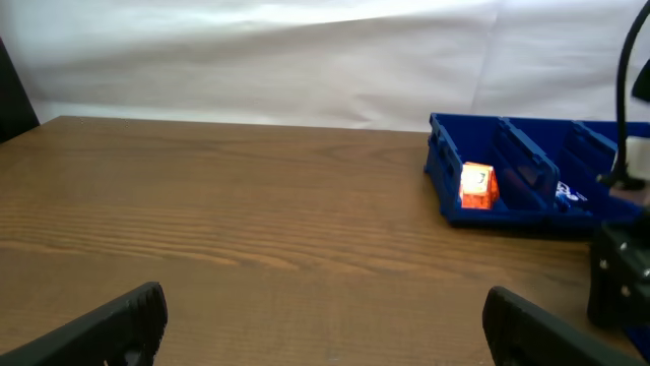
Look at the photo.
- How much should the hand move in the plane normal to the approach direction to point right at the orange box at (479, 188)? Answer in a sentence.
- In the gripper's frame, pointing the fingers straight at the orange box at (479, 188) calls for a shift of 16.6 centimetres to the right and 9.7 centimetres down.
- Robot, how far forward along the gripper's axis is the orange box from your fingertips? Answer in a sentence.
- Ignoring sideways offset, the orange box is ahead of the fingertips along the approach axis by 27.1 centimetres.
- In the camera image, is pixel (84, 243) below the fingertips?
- No.
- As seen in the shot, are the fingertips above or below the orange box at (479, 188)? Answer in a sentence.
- The fingertips appear below the orange box at (479, 188) in the shot.
